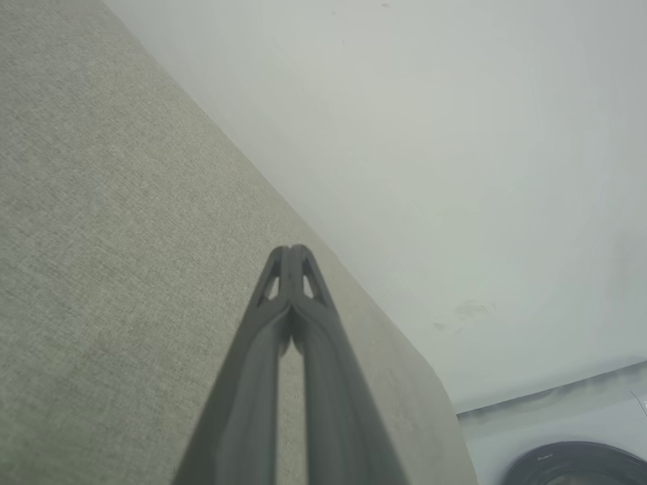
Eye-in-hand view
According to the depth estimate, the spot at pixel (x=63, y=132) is 18.8 cm from the camera.
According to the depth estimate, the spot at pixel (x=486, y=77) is 54.0 cm from the camera.
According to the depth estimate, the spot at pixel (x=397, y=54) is 51.7 cm from the camera.
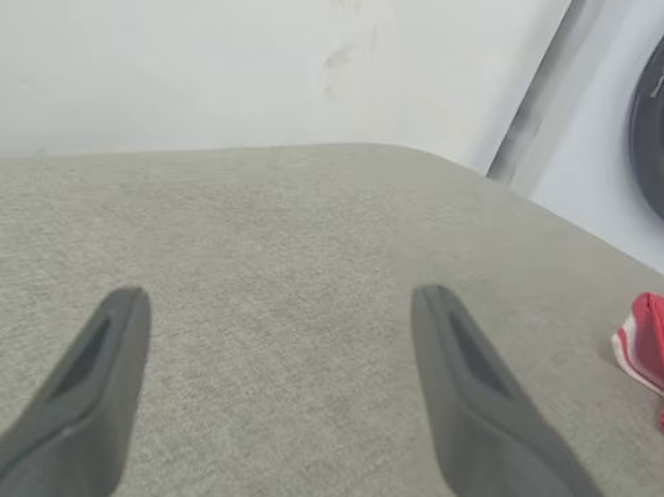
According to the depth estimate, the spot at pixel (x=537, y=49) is 105.8 cm from the camera.
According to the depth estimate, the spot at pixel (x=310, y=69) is 73.5 cm from the camera.
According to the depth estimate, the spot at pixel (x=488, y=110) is 105.4 cm from the camera.
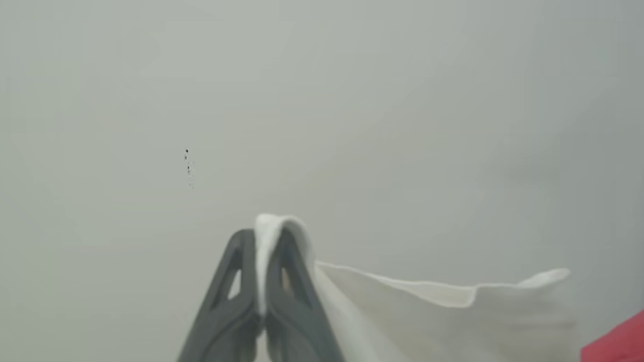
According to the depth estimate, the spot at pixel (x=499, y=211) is 86.1 cm from the camera.
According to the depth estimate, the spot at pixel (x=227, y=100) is 65.9 cm from the camera.
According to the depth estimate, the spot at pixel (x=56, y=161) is 55.4 cm from the camera.
